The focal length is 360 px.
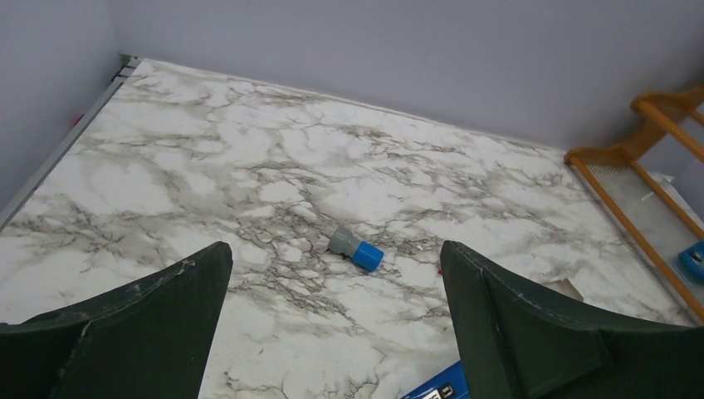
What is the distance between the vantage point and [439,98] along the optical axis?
681mm

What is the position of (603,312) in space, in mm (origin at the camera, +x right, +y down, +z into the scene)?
(54, 24, 77)

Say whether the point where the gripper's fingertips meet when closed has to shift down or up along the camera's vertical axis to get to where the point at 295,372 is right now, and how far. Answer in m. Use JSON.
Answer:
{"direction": "down", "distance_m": 0.143}

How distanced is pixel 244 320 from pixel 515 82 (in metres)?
0.60

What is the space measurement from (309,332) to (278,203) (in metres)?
0.18

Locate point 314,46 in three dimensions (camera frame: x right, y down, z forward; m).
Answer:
(-0.070, -0.266, 0.606)

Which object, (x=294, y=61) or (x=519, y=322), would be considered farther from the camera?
(x=294, y=61)

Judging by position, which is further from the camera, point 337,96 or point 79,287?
point 337,96

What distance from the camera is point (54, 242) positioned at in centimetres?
36.5

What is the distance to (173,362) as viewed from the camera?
100 millimetres

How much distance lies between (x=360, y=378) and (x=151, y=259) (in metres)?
0.25

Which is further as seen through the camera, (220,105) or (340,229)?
(220,105)

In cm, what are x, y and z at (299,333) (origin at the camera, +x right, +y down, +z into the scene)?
(-5.8, 13.4, 36.9)

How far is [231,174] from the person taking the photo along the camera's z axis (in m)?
0.48

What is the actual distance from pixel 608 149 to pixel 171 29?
85.2cm

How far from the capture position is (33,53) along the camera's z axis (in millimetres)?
424

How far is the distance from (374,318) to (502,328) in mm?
326

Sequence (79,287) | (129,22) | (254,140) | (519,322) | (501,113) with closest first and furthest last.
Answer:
(519,322), (79,287), (254,140), (129,22), (501,113)

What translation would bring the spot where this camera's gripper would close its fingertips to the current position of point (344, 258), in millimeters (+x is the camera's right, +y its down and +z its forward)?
(-6, 48, 294)

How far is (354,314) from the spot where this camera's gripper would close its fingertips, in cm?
27.1

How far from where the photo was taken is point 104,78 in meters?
0.58

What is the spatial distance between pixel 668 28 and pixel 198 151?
75.3 centimetres

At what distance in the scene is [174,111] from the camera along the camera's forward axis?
0.53 meters

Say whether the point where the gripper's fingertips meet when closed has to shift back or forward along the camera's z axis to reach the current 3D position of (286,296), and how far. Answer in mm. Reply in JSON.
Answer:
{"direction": "forward", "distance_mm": 242}

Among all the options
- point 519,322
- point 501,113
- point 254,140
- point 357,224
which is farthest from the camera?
point 501,113

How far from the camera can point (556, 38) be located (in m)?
0.59

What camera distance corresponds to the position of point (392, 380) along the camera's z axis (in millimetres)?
363
